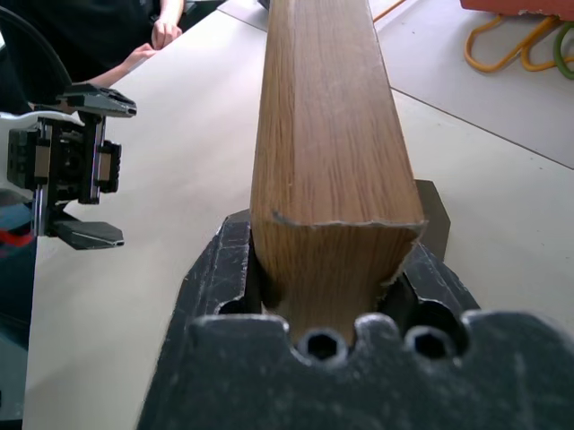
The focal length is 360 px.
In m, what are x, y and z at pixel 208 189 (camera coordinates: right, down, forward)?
(-0.069, -0.024, 0.332)

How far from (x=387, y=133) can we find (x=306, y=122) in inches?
0.69

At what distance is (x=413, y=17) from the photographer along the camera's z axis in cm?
34.8

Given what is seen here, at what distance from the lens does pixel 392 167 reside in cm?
6.9

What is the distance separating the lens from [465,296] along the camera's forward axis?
6.5 centimetres

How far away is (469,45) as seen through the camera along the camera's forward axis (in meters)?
0.293

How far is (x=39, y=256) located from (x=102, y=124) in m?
0.241

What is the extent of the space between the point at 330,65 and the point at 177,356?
0.243ft

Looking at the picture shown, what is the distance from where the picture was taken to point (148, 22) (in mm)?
941

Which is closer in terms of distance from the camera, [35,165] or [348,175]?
[348,175]

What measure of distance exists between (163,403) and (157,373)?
0.034 feet

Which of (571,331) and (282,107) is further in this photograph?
(571,331)

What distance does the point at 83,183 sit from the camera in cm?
23.0

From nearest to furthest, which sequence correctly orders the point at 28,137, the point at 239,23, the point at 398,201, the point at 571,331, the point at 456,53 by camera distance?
the point at 398,201, the point at 571,331, the point at 28,137, the point at 456,53, the point at 239,23

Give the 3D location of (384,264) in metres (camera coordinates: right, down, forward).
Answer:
(0.019, 0.010, 0.067)

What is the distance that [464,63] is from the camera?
0.286 meters

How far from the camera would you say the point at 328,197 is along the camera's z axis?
0.064 meters

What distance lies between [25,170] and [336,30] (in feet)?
0.679

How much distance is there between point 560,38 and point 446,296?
0.287 meters

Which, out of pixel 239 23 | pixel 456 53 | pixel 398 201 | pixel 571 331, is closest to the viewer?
pixel 398 201

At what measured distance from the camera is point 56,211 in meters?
0.228

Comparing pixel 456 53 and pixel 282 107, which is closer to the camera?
pixel 282 107

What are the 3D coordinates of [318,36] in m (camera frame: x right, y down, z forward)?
(0.010, -0.049, 0.095)
